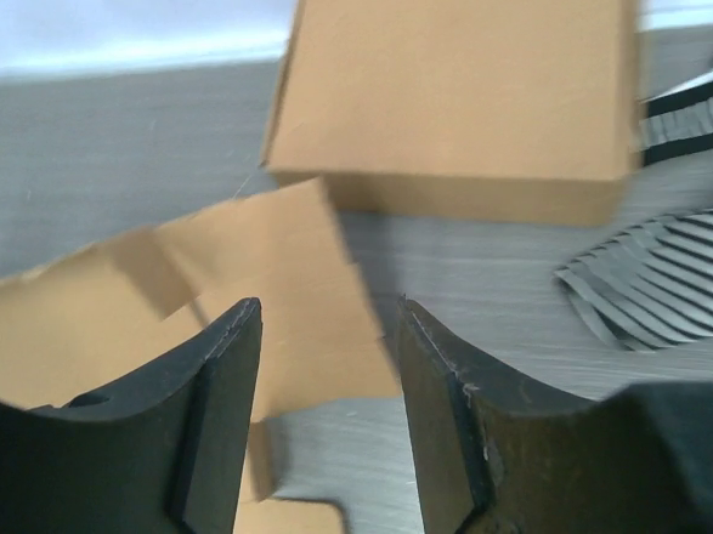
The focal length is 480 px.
1. Work out how far the gripper fingertips are from the paper box at (x=468, y=91). [metres]
0.258m
